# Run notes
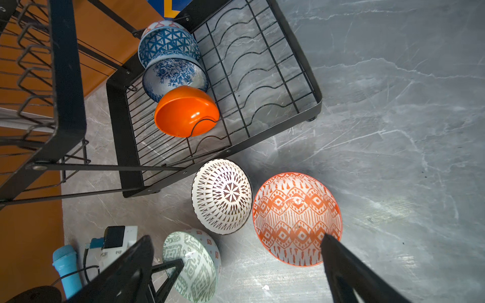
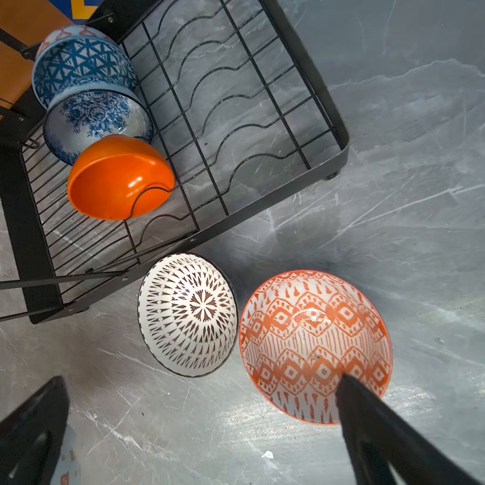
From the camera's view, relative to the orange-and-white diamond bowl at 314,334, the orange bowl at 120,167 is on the left.
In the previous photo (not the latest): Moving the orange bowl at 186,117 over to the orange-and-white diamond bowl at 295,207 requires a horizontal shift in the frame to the right.
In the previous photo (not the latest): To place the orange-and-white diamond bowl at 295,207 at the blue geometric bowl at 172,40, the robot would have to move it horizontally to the left in the image.
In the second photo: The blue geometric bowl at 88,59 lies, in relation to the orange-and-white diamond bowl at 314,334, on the left side of it in the image.
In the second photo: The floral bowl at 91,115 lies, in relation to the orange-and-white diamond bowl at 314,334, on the left side of it in the image.
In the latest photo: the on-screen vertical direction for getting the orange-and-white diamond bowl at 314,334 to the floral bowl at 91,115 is up
